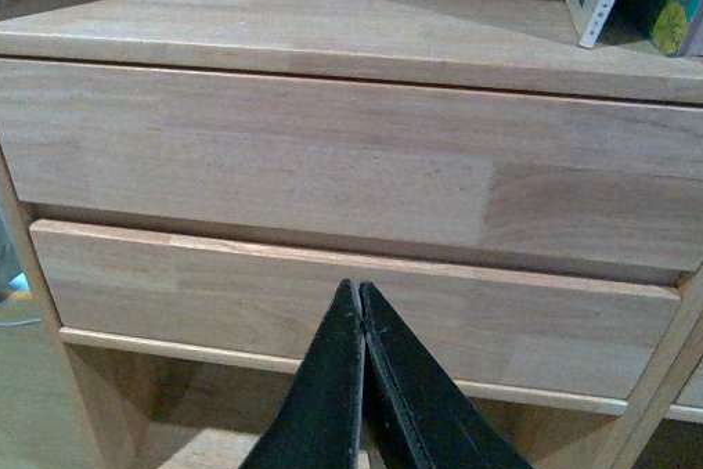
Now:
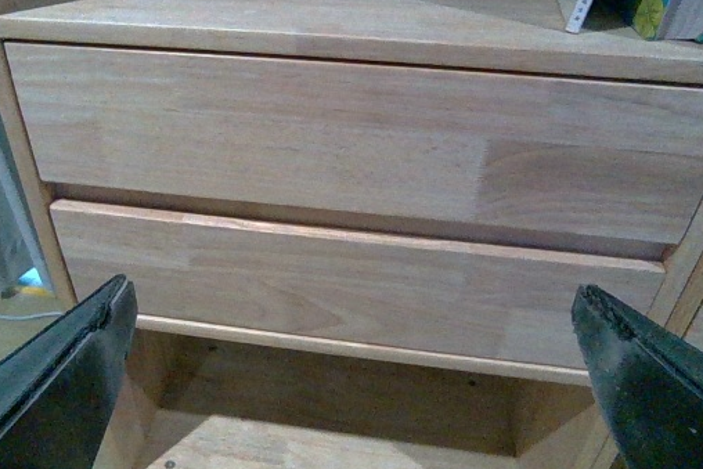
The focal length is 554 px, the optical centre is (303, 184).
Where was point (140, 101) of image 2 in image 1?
[122, 120]
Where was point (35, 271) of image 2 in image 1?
[24, 277]
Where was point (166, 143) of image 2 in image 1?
[151, 163]
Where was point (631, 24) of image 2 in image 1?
[649, 37]
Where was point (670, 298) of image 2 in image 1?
[685, 325]
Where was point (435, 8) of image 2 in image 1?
[438, 19]
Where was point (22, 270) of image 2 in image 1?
[12, 274]
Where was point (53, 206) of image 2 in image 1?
[32, 227]
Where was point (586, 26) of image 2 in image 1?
[601, 41]
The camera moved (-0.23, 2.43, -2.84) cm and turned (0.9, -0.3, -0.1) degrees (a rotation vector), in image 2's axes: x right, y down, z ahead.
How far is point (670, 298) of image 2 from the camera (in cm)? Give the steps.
Match in image 1: (685, 325)
Lens distortion: small
Corrected for the turn = (685, 325) rotated by (-0.9, 0.3, 0.1) degrees = (691, 336)
Shift in y = 336 − 298 = 38 px
Pixels from centre = 336 − 184 = 152 px
Depth = (focal length × move down − pixels from centre × move ahead) ÷ shift = (554 × 2.43 − 152 × (-2.84)) ÷ 38 = (1346.22 − (-431.68)) ÷ 38 = 1777.9 ÷ 38 = 46.8 cm
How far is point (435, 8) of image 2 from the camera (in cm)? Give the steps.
Match in image 1: (438, 19)
Lens distortion: small
Corrected for the turn = (438, 19) rotated by (-0.9, 0.3, 0.1) degrees = (441, 28)
Shift in y = 28 − 8 = 20 px
Pixels from centre = 28 − 184 = -156 px
Depth = (focal length × move down − pixels from centre × move ahead) ÷ shift = (554 × 2.43 − (-156) × (-2.84)) ÷ 20 = (1346.22 − 443.04) ÷ 20 = 903.18 ÷ 20 = 45.2 cm
